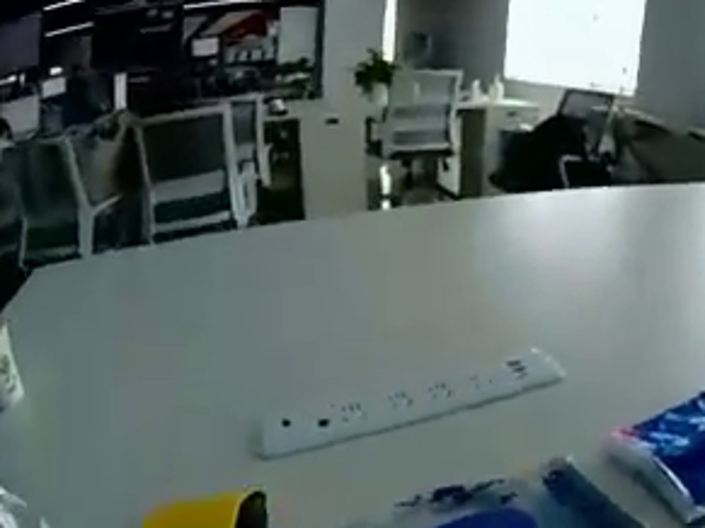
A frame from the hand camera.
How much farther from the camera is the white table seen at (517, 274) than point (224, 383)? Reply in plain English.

Roughly 17.2 centimetres.

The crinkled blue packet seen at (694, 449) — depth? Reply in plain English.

Its depth is about 30.1 centimetres.

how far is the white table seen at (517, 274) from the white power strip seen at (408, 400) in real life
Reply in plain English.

About 30.5 centimetres apart.

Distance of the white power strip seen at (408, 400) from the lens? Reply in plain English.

Around 44.9 centimetres.

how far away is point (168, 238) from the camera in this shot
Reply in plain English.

221.3 centimetres.

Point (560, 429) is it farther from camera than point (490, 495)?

Yes

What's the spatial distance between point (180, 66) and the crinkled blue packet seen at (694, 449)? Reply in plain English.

About 325.2 centimetres apart.

